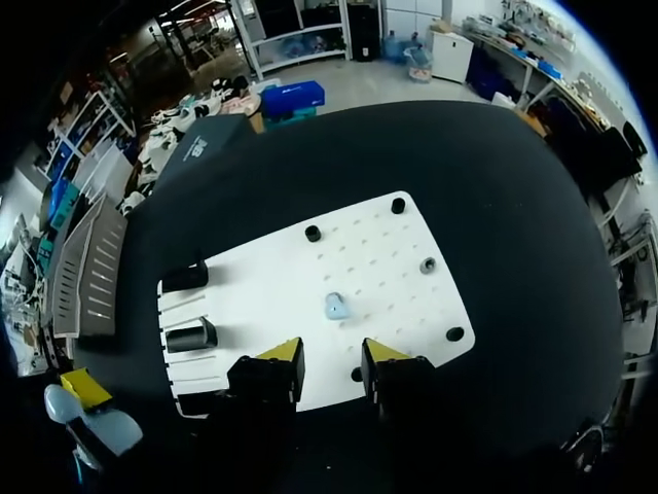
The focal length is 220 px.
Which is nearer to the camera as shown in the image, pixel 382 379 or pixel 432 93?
pixel 382 379

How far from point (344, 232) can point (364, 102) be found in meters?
1.82

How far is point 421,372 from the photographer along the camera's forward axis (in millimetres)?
76

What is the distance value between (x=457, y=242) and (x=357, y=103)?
1.81 m

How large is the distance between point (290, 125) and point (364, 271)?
0.803 feet

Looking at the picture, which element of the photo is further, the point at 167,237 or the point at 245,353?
the point at 167,237

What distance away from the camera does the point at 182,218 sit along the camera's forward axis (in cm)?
23.6

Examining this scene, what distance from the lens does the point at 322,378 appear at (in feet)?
0.49

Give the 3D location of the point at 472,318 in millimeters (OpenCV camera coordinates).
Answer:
(121, 52, 156)

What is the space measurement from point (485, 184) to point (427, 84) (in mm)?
2287

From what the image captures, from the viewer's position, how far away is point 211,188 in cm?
24.6

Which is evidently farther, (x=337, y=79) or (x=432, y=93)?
(x=337, y=79)

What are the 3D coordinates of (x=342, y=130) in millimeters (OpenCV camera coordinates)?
(12, -170, 252)

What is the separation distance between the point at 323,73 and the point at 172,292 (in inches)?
105.07

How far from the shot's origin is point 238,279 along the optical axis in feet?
0.61

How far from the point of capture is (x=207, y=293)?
185 millimetres

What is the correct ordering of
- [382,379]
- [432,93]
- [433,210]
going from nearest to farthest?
[382,379], [433,210], [432,93]

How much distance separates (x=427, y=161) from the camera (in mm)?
219

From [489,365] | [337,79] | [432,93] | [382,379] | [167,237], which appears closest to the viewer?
[382,379]

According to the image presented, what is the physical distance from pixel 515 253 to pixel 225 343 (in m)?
0.30

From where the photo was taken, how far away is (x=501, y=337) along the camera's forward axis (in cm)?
14.5

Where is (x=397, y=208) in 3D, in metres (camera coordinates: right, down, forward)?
(0.057, -0.045, 0.184)

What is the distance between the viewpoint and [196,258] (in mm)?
160
